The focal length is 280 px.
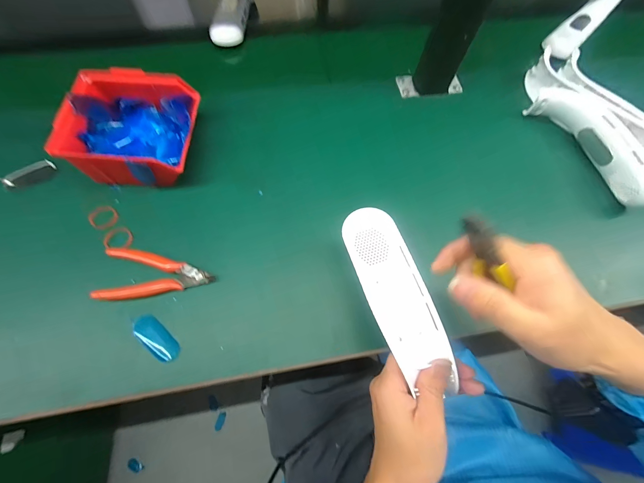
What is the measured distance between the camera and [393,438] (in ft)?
0.751

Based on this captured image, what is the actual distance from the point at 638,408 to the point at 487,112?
1.341 feet

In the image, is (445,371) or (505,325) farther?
(445,371)

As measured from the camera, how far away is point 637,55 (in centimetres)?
74.0

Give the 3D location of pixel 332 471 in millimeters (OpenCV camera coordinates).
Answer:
(14, 326, 395)

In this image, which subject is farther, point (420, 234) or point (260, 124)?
point (420, 234)

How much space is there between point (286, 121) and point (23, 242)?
0.513 m

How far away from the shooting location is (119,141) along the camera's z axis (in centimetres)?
34.6

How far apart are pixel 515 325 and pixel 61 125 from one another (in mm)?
472

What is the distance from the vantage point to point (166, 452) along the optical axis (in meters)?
0.987

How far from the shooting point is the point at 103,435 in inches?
33.29

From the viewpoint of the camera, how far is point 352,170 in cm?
47.3

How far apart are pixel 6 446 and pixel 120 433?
40.8 cm

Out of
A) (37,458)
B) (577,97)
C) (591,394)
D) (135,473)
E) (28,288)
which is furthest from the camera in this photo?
(135,473)

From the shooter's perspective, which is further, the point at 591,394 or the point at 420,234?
the point at 420,234

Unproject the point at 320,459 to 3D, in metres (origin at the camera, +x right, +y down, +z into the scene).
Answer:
(-0.003, 0.309, 0.396)

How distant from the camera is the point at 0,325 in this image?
0.401 metres

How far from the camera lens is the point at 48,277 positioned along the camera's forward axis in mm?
503

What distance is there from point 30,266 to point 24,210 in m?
0.105

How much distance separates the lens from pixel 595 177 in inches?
15.48

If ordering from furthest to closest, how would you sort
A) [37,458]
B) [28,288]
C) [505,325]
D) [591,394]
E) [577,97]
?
[37,458] > [28,288] > [577,97] > [591,394] > [505,325]

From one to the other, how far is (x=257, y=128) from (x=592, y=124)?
467 mm

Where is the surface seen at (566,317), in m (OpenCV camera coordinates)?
(0.160, 0.050, 0.183)
